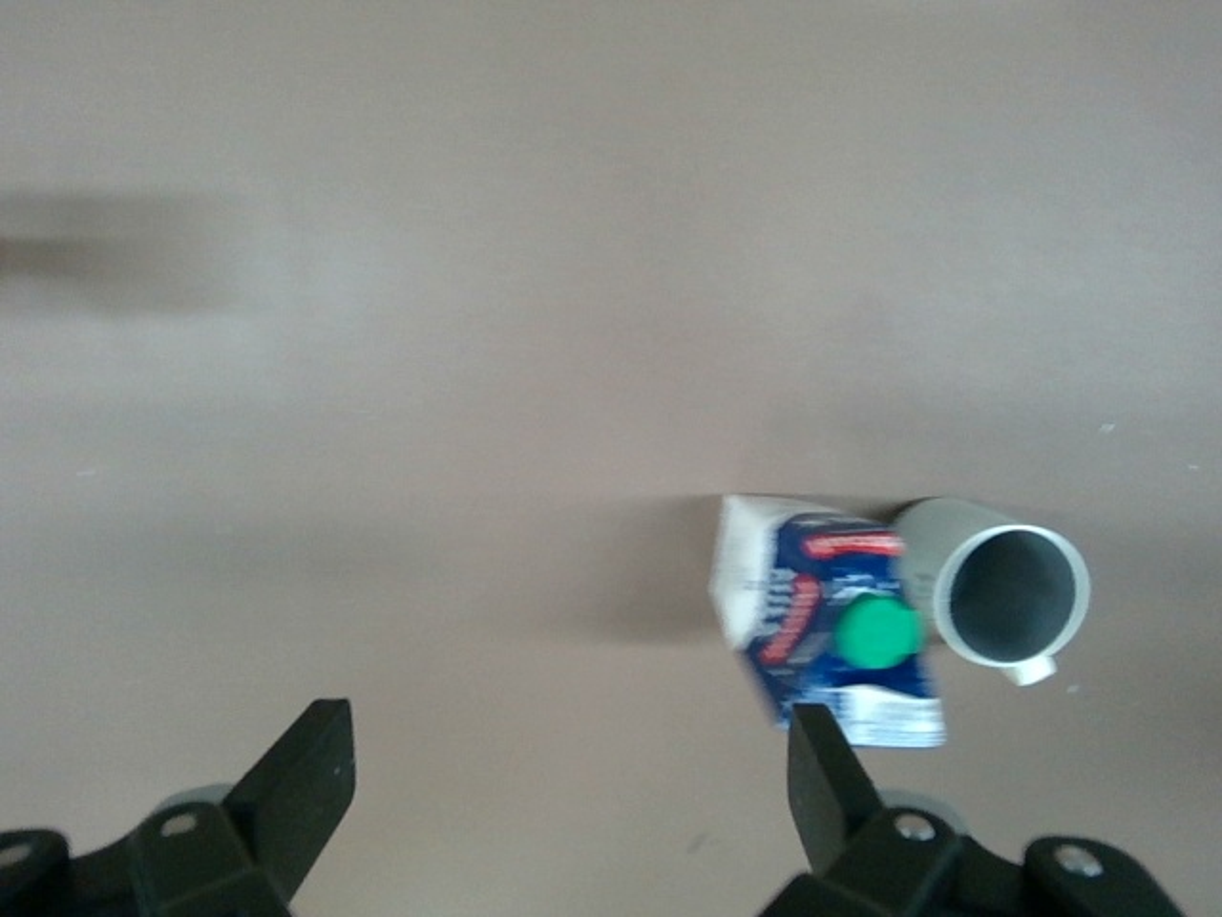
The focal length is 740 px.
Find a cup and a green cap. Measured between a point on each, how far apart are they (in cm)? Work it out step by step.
Cup: pixel (999, 583), depth ≈ 47.9 cm
Green cap: pixel (875, 629), depth ≈ 30.7 cm
Difference in the image plane ≈ 14.2 cm
Depth difference = 47.9 - 30.7 = 17.2 cm
Total distance = sqrt(difference in the image plane^2 + depth difference^2) = sqrt(14.2^2 + 17.2^2) = 22.3 cm
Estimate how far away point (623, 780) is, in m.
0.53
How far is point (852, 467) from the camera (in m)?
0.50
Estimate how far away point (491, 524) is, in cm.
50.6
